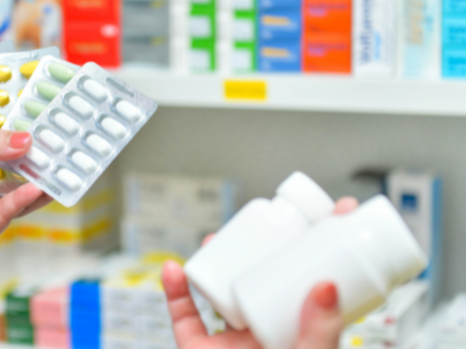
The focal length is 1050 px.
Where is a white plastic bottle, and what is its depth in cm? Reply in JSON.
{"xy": [334, 260], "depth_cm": 52.3}
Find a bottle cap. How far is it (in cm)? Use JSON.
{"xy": [387, 241], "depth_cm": 51.9}
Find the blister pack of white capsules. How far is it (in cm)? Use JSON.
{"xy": [79, 126], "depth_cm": 64.7}
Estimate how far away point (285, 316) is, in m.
0.54
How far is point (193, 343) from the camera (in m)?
0.59
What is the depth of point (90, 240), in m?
0.97
